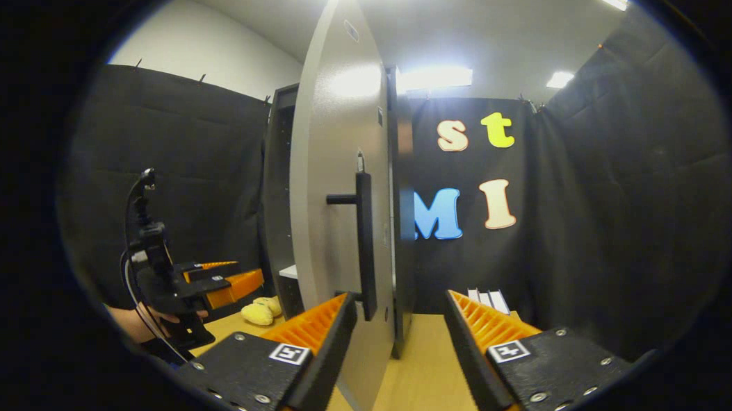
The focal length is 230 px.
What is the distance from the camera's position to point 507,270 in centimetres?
91.5

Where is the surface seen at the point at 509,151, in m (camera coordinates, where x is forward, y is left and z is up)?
(1.039, -0.805, 0.349)

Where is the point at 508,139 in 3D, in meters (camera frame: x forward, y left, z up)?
(1.052, -0.821, 0.434)

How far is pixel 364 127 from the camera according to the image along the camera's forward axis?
31.8 cm

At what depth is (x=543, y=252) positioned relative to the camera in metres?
0.803

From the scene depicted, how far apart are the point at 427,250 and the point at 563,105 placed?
3.758 ft

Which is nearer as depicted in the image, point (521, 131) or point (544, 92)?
point (521, 131)

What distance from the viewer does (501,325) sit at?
0.248 feet

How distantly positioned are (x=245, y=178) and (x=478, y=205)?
4.475 ft

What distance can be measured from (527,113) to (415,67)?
1.940m

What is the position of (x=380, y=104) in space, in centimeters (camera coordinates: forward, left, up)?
(42.3, -2.5, 24.0)

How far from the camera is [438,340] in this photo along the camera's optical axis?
1.977 ft

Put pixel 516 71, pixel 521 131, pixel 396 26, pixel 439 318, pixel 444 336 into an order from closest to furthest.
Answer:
1. pixel 444 336
2. pixel 439 318
3. pixel 521 131
4. pixel 396 26
5. pixel 516 71

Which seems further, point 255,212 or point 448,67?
point 448,67

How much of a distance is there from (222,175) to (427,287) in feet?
4.630

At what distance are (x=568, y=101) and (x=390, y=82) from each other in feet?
3.058

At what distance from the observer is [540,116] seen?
0.914 m

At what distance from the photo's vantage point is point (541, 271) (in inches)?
30.78

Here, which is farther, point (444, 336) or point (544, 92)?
point (544, 92)

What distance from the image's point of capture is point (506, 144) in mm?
1053

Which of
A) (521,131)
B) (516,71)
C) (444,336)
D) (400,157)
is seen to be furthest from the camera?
(516,71)

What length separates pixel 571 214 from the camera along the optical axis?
662mm

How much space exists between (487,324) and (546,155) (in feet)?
4.130
